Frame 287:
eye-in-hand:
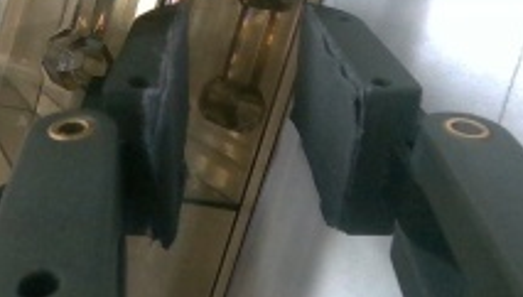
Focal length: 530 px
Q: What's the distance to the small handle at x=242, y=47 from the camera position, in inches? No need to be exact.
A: 4
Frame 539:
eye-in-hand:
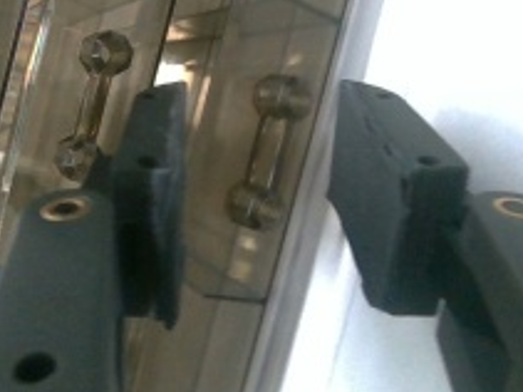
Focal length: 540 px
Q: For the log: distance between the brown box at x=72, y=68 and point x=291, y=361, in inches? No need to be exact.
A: 3
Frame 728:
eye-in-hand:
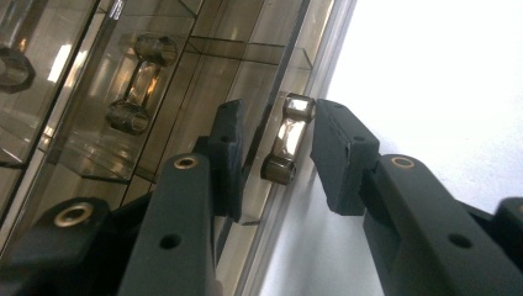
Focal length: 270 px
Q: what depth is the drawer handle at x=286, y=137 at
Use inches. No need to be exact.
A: 4
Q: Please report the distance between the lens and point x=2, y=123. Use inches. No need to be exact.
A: 3
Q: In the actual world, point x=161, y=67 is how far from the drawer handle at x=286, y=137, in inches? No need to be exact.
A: 2
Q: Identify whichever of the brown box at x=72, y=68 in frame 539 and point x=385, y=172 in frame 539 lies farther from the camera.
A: brown box at x=72, y=68 in frame 539
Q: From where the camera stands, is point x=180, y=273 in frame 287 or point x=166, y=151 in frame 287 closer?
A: point x=166, y=151 in frame 287
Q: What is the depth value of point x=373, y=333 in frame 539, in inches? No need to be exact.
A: 4
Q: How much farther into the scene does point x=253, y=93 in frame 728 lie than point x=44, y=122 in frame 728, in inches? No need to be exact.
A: 2
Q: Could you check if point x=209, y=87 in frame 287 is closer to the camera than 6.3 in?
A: yes
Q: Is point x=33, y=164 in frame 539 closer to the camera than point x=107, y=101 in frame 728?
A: no
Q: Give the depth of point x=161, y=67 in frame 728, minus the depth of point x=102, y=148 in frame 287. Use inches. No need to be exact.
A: 1
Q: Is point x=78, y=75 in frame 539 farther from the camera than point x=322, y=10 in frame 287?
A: yes
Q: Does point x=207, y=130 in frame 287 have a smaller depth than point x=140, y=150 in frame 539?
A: no
